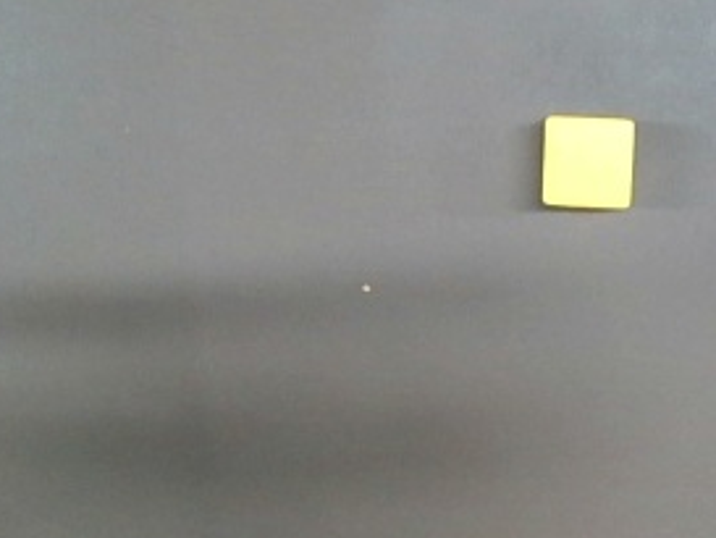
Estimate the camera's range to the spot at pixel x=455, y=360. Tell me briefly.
Approximately 0.632 metres.
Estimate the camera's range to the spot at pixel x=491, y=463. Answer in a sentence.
The depth is 0.637 metres.
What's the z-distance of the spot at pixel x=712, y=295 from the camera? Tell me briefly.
0.593 metres from the camera.
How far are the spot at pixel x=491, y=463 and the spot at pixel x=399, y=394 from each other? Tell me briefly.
Somewhere around 0.072 metres.
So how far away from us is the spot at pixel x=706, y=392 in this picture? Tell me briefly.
Looks like 0.602 metres.
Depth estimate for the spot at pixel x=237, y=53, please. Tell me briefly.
Around 0.632 metres.
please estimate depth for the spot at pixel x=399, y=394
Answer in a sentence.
The depth is 0.643 metres.
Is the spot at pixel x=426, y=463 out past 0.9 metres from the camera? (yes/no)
no
